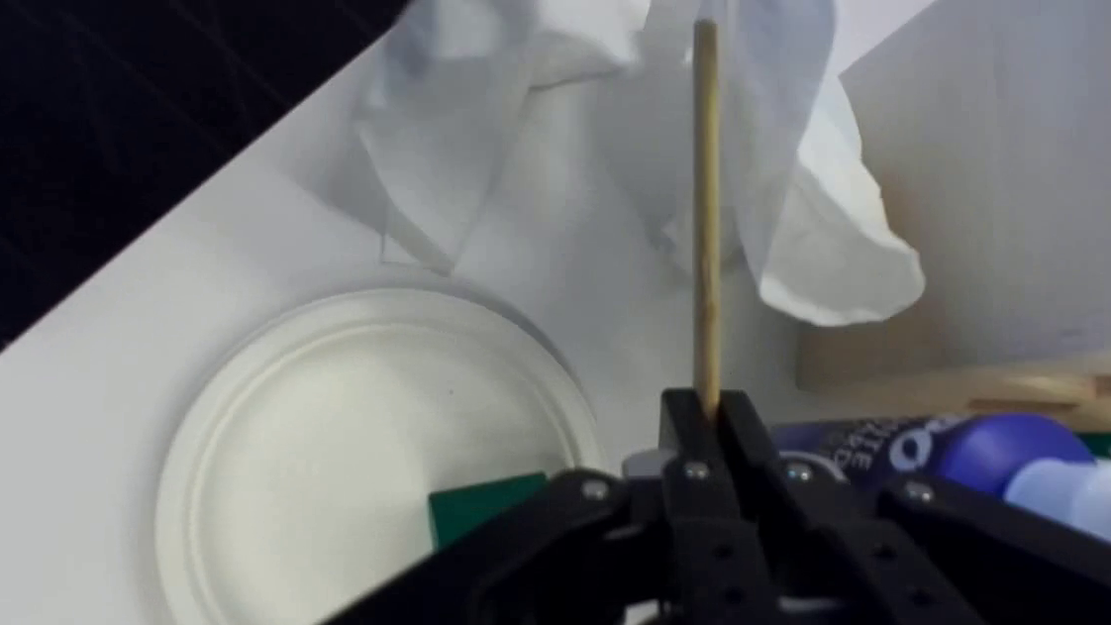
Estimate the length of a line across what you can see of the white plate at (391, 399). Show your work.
True span ≈ 15.1 cm
Edge pixels: (167, 603), (519, 329)
Span in the image = √((519 - 167)² + (603 - 329)²) = 446 px
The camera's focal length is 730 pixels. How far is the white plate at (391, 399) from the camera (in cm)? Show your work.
Depth = focal length · true span / span in the image = 730 · 15.1 / 446 = 24.7 cm
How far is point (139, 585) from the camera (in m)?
0.242
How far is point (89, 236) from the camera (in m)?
0.940
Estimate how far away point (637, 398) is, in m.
0.305
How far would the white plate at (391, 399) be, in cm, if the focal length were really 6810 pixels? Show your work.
Depth = focal length · true span / span in the image = 6810 · 15.1 / 446 = 230.6 cm
